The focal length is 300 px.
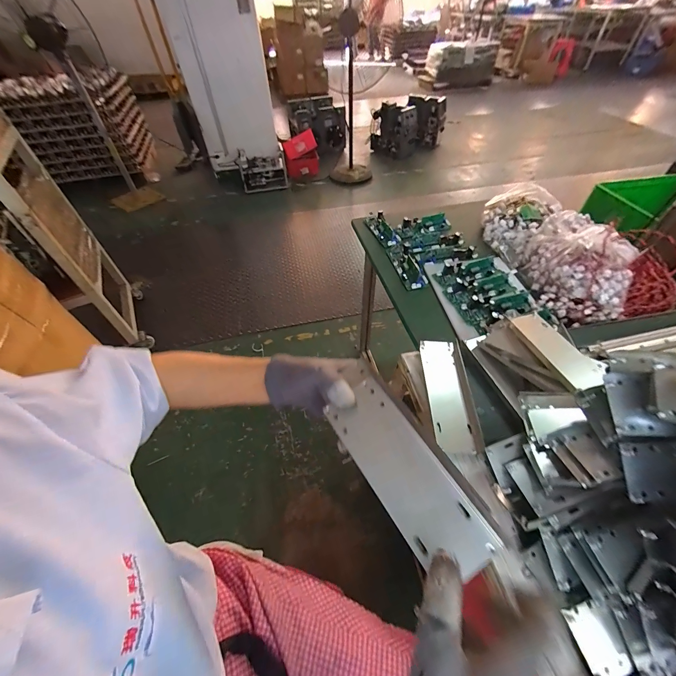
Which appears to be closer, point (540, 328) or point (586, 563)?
point (586, 563)

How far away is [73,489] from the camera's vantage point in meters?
0.196

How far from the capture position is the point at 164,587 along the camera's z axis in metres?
0.236

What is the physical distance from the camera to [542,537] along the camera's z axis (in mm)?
356

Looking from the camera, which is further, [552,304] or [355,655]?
[552,304]

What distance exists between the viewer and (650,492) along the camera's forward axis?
1.045ft

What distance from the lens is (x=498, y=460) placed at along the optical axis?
15.43 inches

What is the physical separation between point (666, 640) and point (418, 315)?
77.0 centimetres

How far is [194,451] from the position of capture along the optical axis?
47.92 inches

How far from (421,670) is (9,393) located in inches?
11.99

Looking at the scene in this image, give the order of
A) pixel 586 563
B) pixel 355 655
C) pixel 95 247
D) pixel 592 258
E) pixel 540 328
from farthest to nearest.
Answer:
pixel 95 247 → pixel 592 258 → pixel 540 328 → pixel 355 655 → pixel 586 563

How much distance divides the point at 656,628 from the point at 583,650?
0.240 feet

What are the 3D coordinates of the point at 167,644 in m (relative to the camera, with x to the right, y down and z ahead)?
(-0.124, 0.223, 0.219)

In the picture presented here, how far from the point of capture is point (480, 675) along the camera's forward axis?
0.190 metres

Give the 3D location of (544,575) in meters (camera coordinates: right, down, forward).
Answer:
(0.238, 0.273, 0.347)

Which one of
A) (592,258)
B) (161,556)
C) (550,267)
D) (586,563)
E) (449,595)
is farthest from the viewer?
(550,267)

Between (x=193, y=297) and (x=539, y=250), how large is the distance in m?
1.847

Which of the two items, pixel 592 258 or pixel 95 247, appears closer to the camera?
pixel 592 258

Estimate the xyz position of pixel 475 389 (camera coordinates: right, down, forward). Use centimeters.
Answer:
(23.9, 9.0, 52.2)

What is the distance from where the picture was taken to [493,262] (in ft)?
2.651

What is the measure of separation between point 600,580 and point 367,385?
1.069 ft

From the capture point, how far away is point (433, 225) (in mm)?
959

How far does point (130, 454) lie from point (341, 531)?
0.966m
